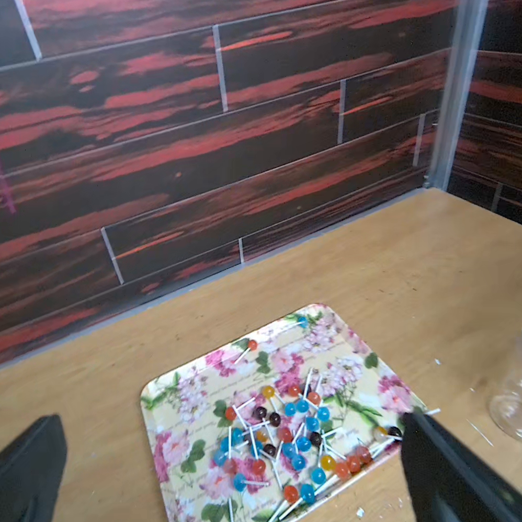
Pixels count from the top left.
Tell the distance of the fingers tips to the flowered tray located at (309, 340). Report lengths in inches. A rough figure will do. About 17 inches straight-line.
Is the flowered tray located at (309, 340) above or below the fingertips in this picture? In the picture, the flowered tray located at (309, 340) is above the fingertips.
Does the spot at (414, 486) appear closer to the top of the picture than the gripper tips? No.
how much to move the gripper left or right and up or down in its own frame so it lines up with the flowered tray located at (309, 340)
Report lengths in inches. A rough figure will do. Shift 5 inches to the right and 10 inches down.
